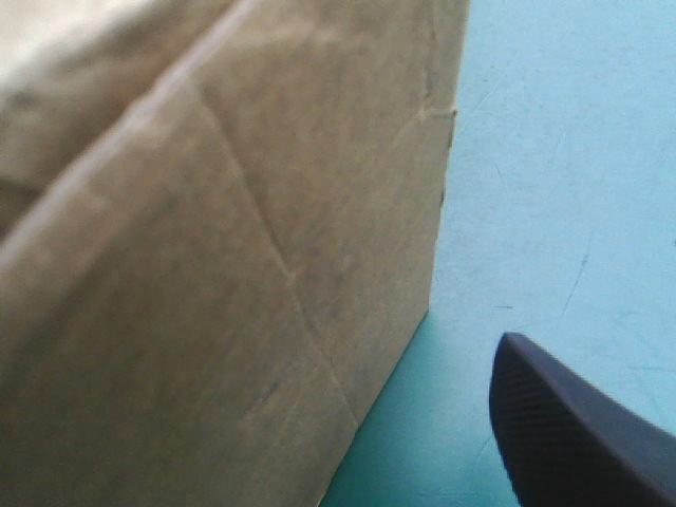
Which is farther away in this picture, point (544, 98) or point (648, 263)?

point (544, 98)

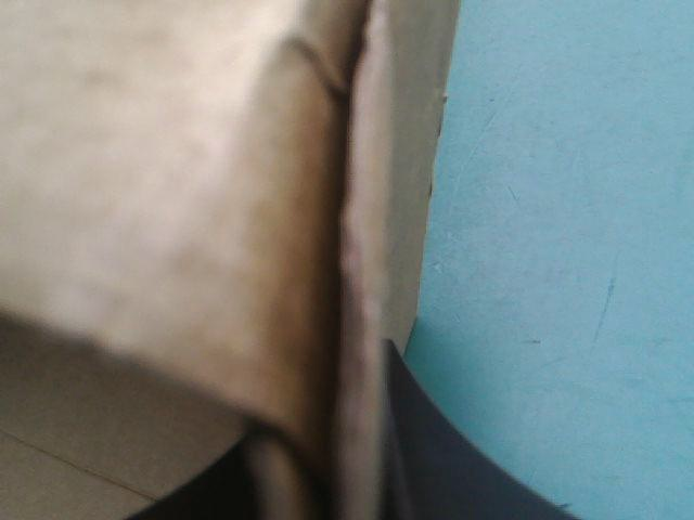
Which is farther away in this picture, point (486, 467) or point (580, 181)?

point (580, 181)

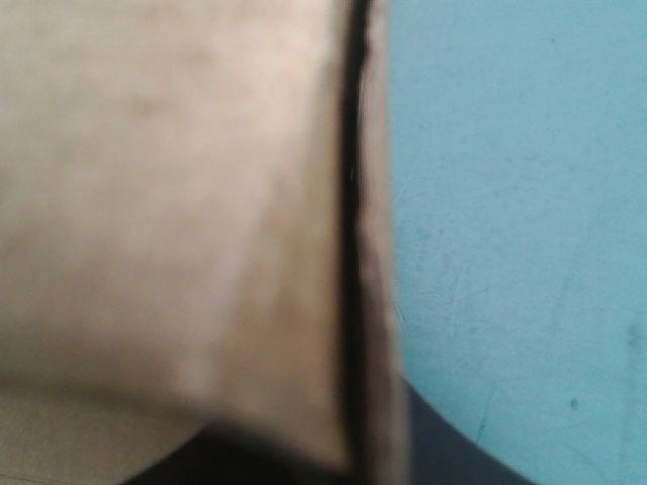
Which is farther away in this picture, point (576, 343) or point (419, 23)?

point (419, 23)

